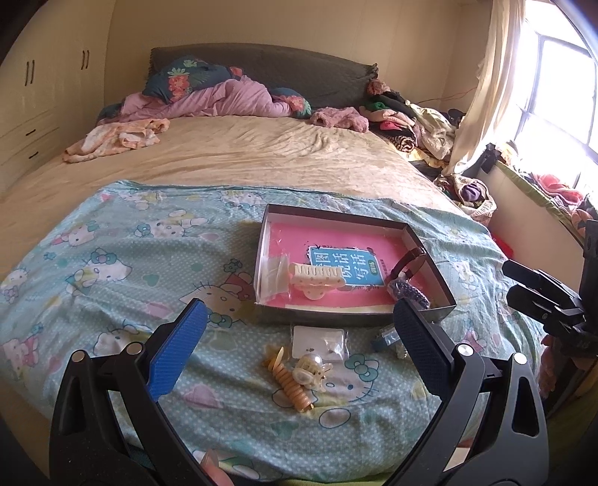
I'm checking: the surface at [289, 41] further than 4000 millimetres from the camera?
no
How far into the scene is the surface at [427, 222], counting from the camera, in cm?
approximately 55.2 centimetres
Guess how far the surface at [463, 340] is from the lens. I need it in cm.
approximately 27.9 centimetres
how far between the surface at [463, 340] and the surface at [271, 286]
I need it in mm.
approximately 323 millimetres
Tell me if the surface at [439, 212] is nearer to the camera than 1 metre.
yes
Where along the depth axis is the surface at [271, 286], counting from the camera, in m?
approximately 0.295 metres
